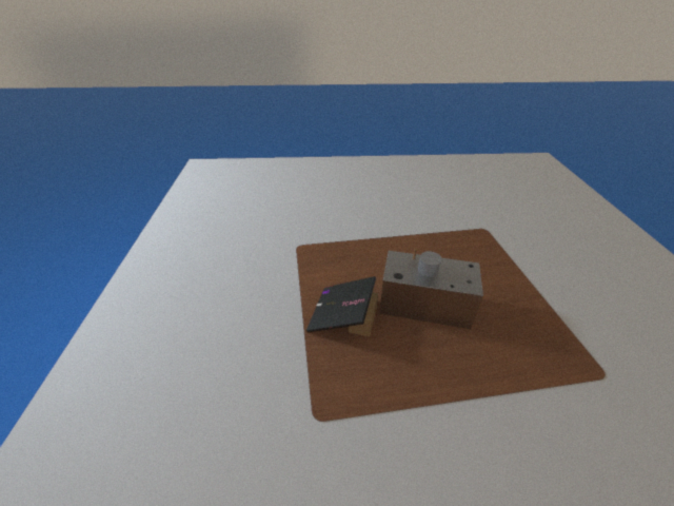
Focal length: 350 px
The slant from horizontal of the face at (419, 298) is 90 degrees.
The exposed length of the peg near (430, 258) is 0.023 m.
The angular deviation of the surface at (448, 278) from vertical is 90 degrees.
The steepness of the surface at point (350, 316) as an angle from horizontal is 29 degrees.
